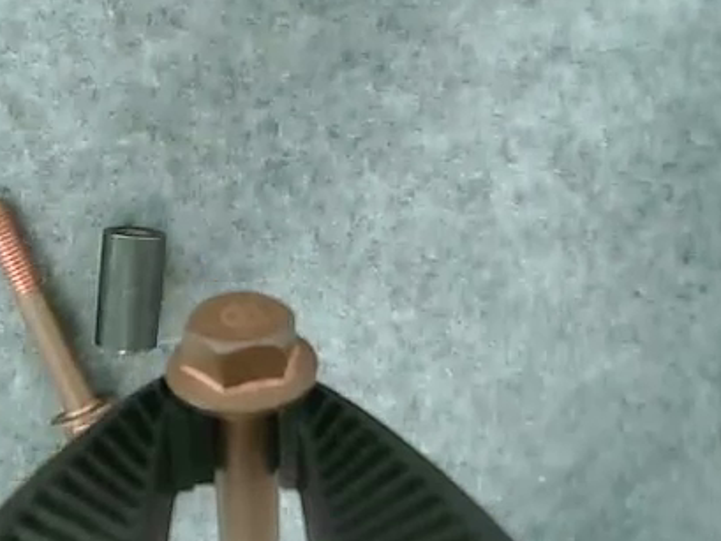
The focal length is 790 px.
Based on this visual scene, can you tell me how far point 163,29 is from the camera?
219mm

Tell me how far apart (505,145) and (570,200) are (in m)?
0.029

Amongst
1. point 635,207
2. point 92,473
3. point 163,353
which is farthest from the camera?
point 635,207

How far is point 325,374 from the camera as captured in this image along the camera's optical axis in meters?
0.254

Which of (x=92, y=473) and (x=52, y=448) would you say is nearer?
(x=92, y=473)

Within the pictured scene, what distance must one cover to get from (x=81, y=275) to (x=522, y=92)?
14.4 centimetres

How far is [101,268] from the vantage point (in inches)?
8.66

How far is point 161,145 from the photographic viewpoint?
0.226 m

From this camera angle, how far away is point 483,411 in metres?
0.270

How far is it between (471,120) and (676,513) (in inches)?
6.30

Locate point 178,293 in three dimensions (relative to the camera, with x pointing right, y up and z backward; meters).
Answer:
(-0.055, -0.007, -0.237)

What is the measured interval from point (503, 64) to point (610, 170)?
0.050 m

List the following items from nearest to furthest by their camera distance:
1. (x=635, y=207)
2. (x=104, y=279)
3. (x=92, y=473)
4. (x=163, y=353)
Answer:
(x=92, y=473)
(x=104, y=279)
(x=163, y=353)
(x=635, y=207)

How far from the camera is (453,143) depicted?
0.247 meters

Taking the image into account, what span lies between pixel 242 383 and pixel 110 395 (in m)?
0.144

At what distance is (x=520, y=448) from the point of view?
10.86 inches

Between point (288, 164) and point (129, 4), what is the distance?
6.4 centimetres

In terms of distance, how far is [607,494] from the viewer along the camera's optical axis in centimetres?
28.7

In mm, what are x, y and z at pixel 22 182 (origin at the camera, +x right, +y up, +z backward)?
(-97, 25, -219)

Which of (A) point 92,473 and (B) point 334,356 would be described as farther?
(B) point 334,356

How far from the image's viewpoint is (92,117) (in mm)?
220

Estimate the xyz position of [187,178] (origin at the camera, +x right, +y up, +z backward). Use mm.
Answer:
(-51, 27, -230)

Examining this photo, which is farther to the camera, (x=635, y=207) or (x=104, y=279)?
(x=635, y=207)
